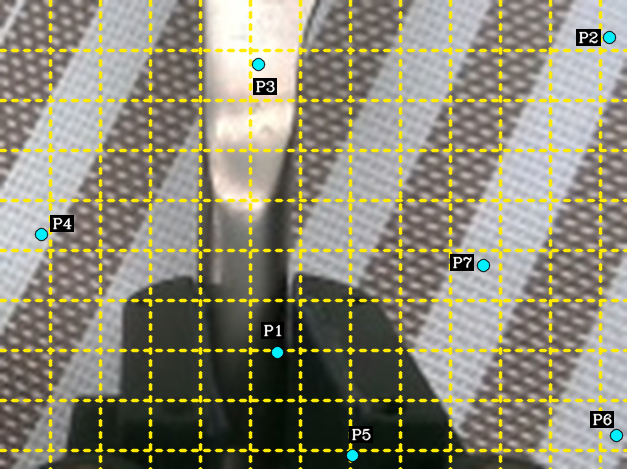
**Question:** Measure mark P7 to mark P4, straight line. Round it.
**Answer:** 7 centimetres

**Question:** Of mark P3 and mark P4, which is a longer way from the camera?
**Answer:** mark P4

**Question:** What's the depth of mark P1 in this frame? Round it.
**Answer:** 10 centimetres

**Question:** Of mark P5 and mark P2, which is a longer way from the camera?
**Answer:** mark P2

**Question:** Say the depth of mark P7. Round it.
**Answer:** 14 centimetres

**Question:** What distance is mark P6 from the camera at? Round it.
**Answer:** 14 centimetres

